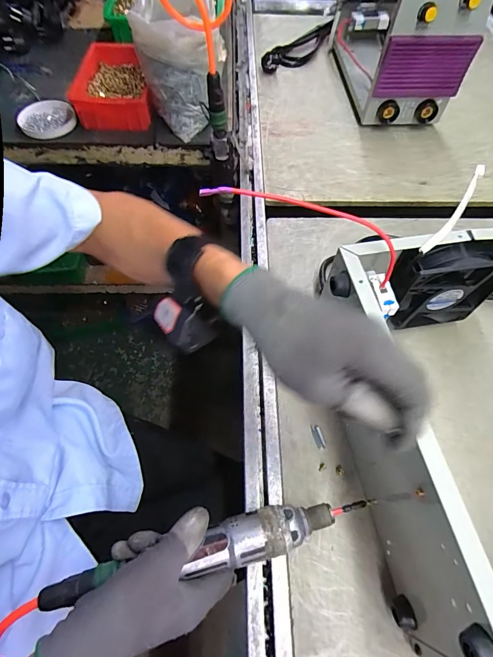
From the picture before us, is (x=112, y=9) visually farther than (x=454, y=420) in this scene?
Yes

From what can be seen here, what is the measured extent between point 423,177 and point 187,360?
3.009ft

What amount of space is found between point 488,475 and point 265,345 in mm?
337

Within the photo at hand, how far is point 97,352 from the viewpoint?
130.5 centimetres

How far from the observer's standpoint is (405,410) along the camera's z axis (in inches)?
8.93

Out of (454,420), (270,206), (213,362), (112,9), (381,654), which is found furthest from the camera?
(213,362)

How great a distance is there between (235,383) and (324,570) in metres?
0.893

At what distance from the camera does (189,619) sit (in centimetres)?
29.2

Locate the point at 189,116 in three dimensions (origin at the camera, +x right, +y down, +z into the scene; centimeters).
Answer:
(-10.1, -37.7, 64.1)

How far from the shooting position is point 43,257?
1.089ft

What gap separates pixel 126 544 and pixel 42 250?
0.276m

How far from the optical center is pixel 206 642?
914mm

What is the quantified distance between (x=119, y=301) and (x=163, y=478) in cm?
101.3

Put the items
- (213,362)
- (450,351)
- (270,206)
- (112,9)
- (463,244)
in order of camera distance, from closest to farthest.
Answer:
(463,244) < (450,351) < (270,206) < (112,9) < (213,362)

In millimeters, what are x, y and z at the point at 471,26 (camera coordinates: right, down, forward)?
(352, -474, 567)

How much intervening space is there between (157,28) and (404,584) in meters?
0.760

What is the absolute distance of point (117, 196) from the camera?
0.366m

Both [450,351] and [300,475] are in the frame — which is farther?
[450,351]

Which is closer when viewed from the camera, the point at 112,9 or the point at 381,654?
the point at 381,654

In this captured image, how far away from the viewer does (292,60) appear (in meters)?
0.814

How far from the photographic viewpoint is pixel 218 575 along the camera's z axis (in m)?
0.323

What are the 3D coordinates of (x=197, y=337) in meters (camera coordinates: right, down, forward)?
(-0.041, 0.008, 0.302)

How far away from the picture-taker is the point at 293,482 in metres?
0.390
